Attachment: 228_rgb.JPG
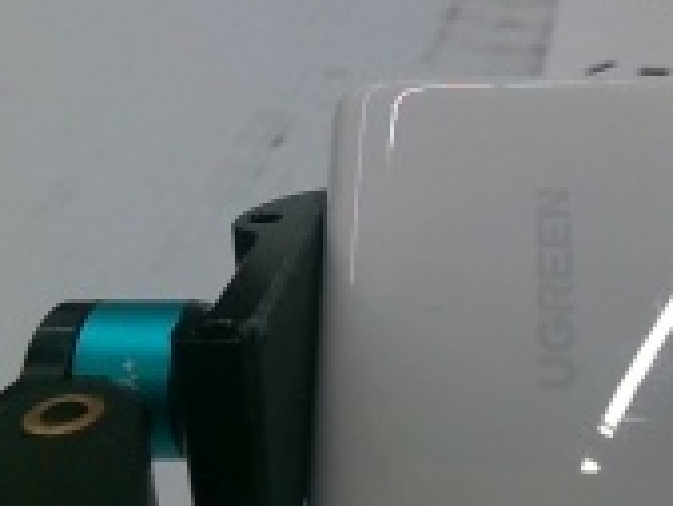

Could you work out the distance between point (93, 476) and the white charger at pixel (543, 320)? 44 mm.
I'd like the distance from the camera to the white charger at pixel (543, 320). 86 mm.
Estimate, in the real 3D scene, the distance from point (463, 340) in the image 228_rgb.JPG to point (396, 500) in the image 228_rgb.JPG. 17 mm.
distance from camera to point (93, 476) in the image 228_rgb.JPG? 66 mm.
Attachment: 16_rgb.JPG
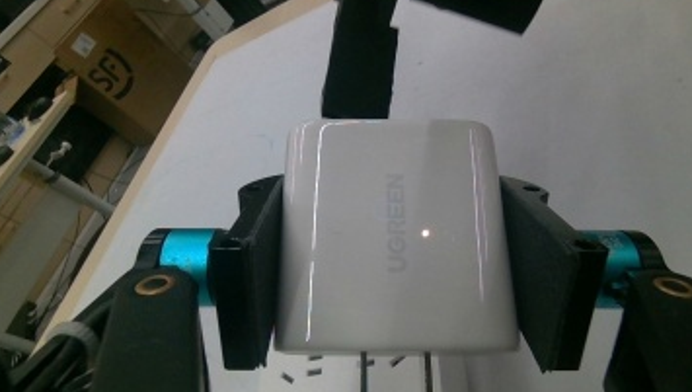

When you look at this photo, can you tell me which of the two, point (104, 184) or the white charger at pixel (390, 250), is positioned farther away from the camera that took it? Point (104, 184).
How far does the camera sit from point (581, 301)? 65 mm.
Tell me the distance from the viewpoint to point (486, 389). 166 mm.
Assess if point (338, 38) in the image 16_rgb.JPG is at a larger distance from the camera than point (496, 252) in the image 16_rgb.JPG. Yes.
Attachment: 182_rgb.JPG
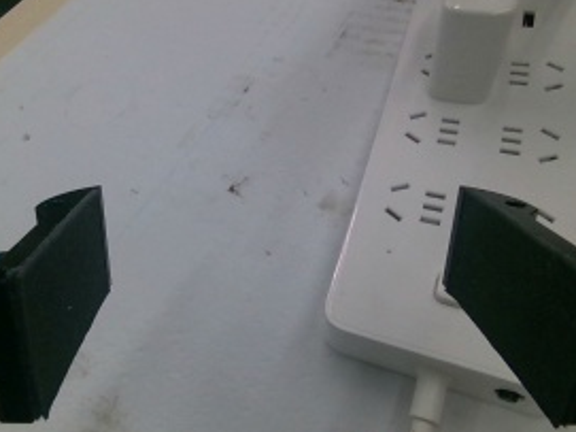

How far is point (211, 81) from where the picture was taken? 296 mm.
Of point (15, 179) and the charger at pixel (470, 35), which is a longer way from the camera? Point (15, 179).
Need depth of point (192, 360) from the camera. 201 mm.
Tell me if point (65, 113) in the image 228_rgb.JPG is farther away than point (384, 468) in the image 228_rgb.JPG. Yes.
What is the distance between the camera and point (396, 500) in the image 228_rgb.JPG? 86 mm.
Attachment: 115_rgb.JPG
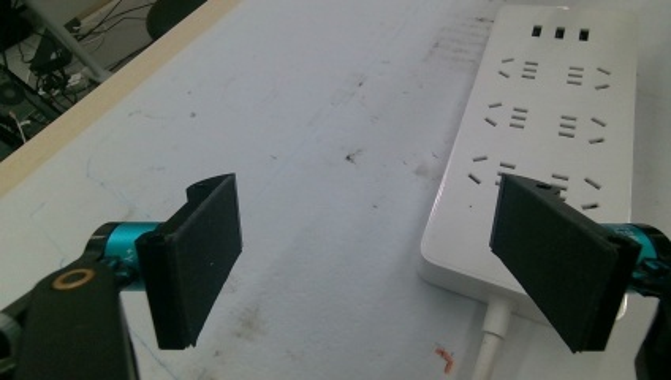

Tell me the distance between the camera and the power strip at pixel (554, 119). 195 mm.
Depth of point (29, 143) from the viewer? 350 mm.
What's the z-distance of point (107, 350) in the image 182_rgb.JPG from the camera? 206 mm.
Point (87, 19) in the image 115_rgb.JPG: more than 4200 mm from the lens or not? No.
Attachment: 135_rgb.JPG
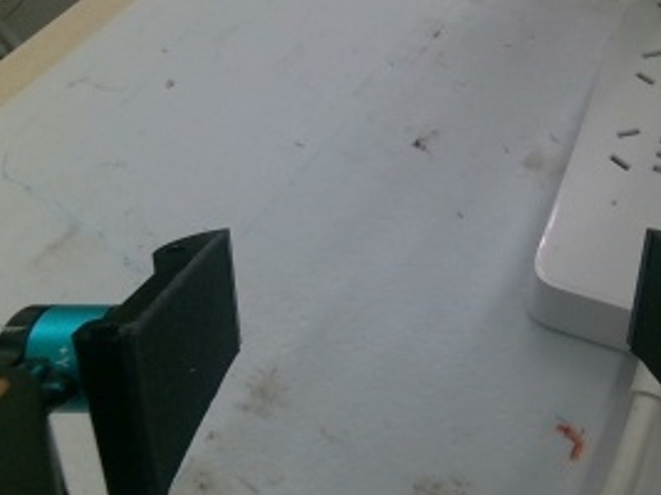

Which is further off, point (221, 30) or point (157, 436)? Point (221, 30).
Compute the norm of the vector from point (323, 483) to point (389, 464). 23 mm.
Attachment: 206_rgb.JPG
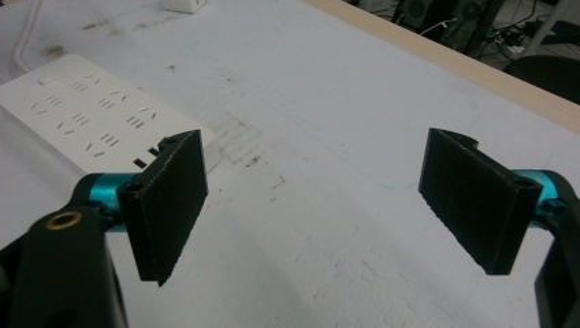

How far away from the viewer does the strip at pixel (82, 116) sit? 260 mm.
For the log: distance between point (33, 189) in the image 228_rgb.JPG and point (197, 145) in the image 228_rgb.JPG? 58 mm.
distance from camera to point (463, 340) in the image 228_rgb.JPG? 87 mm.
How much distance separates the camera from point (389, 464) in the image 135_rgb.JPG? 171 mm.
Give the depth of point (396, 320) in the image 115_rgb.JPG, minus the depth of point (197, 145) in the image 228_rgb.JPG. -118 mm.
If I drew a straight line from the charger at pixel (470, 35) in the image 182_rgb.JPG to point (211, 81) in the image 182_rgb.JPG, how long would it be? 161 mm.
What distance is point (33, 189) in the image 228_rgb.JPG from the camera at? 310 mm.
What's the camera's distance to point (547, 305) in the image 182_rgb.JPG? 81 mm.
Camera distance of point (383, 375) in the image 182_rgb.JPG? 191 mm.
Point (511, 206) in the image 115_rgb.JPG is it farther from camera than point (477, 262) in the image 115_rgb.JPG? No.
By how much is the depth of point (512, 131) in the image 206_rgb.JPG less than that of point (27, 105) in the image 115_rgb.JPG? 933 mm.
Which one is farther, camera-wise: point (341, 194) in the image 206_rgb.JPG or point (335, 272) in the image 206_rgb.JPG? Point (341, 194) in the image 206_rgb.JPG.
